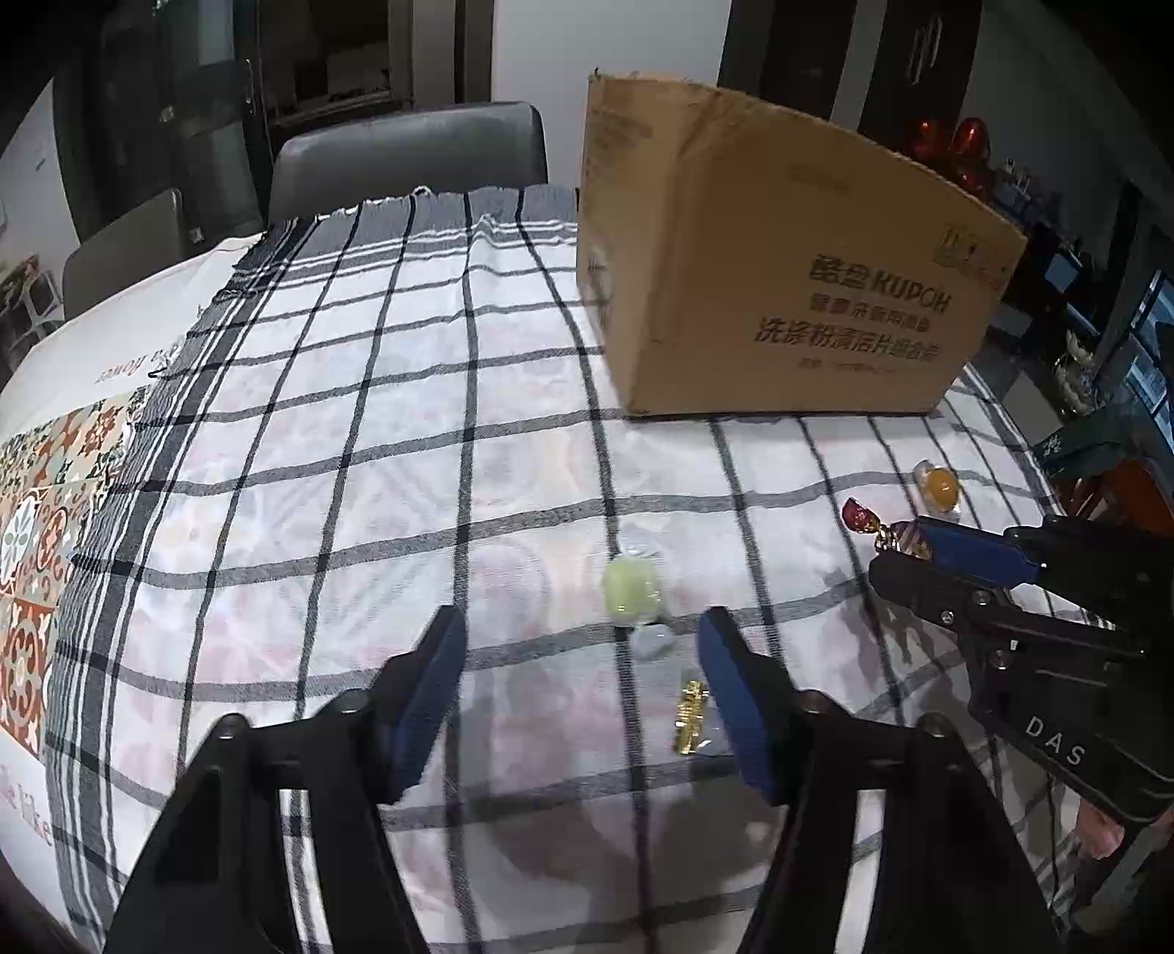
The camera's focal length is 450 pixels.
(1) Could you tell me whether the pale green candy would fit into a gap 0.03 metres wide? (Y/N)
Solution: Y
(2) farther from camera: the pale green candy or the checked cloth?
Solution: the checked cloth
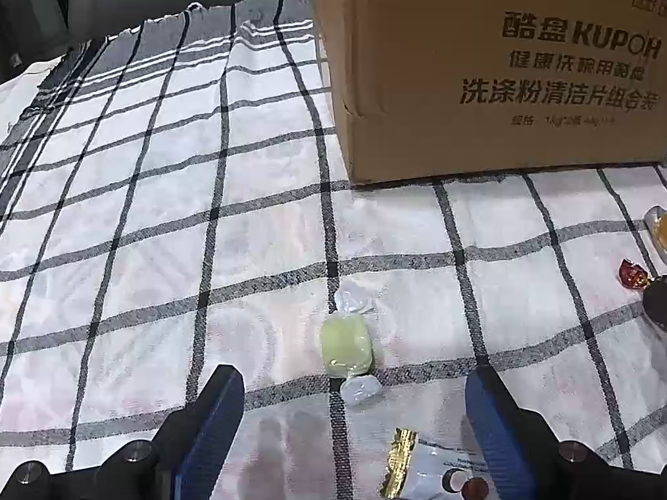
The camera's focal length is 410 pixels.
(3) Could you tell me whether the pale green sweet would fit into a gap 0.009 metres wide? (Y/N)
Solution: N
(4) farther from camera: the checked cloth or the pale green sweet?
Solution: the checked cloth
